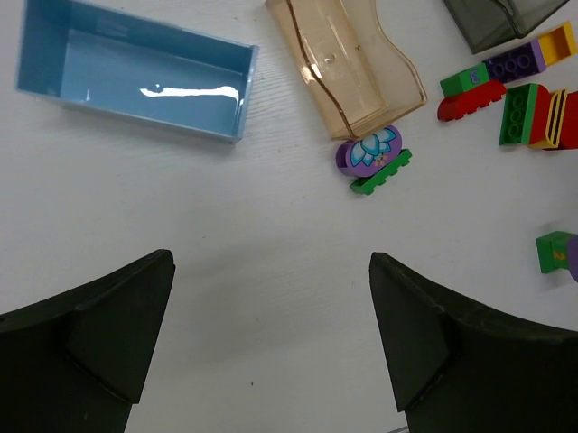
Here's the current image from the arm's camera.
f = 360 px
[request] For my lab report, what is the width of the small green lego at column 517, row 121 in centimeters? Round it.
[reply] 3 cm
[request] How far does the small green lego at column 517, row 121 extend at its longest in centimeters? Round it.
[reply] 6 cm
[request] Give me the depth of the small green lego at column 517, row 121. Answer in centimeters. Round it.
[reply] 39 cm
